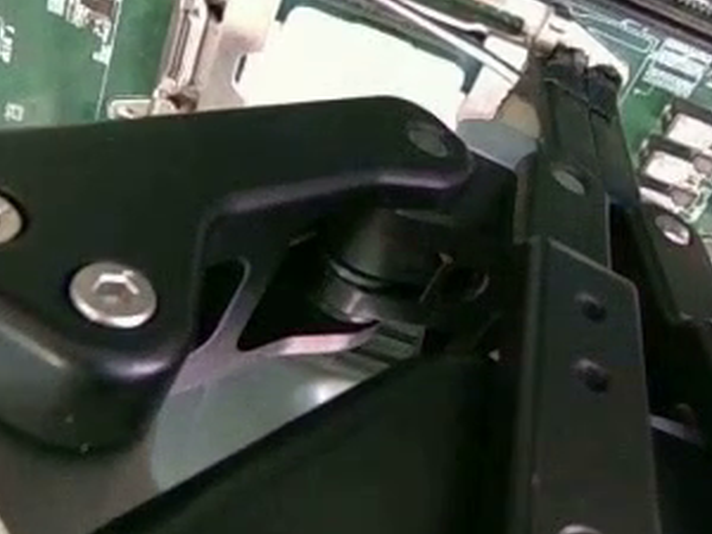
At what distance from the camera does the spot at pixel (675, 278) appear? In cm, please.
about 11.0 cm

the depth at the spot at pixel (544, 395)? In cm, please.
about 7.8 cm

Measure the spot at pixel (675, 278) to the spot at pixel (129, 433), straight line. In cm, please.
about 6.5 cm

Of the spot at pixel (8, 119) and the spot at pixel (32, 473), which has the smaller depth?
the spot at pixel (32, 473)

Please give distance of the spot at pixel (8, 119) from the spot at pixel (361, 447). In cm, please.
about 18.2 cm

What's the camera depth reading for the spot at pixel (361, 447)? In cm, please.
about 7.7 cm

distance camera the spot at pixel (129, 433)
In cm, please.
about 7.8 cm

